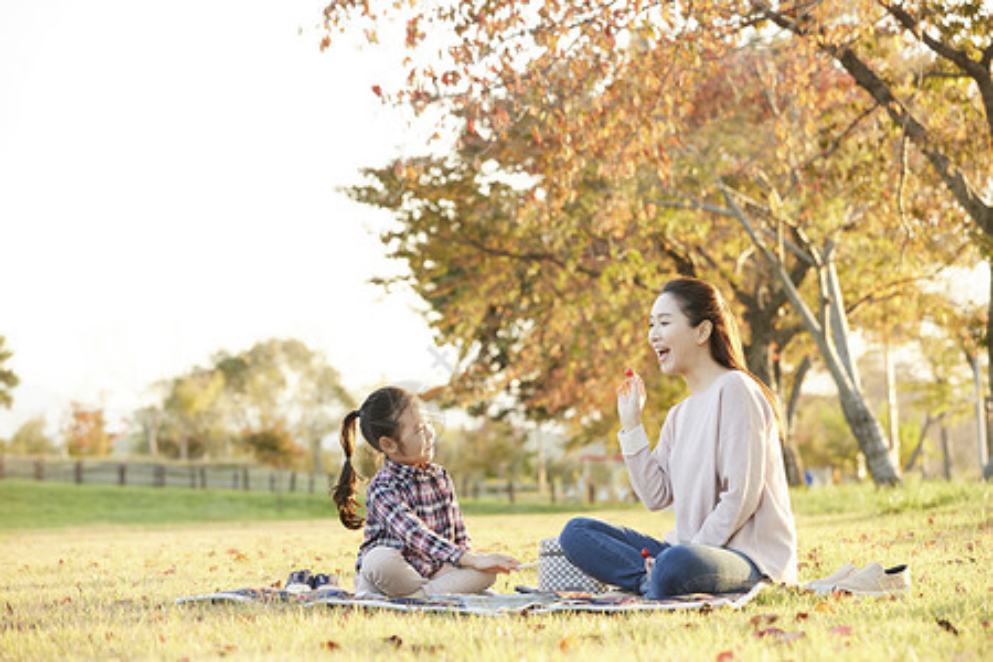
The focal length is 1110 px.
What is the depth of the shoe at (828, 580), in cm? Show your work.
Edge pixels: (806, 590), (856, 567)
Actual size across the line of sight ~ 25.3 cm
Apparent size = sqrt((856 - 806)**2 + (590 - 567)**2) = 55 px
Distance = focal length * actual size / apparent size = 1110 * 25.3 / 55 = 510.6 cm
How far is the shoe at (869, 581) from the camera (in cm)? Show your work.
Edge pixels: (839, 580), (910, 582)
Actual size across the line of sight ~ 32.7 cm
Apparent size = sqrt((910 - 839)**2 + (582 - 580)**2) = 71 px
Distance = focal length * actual size / apparent size = 1110 * 32.7 / 71 = 511.2 cm
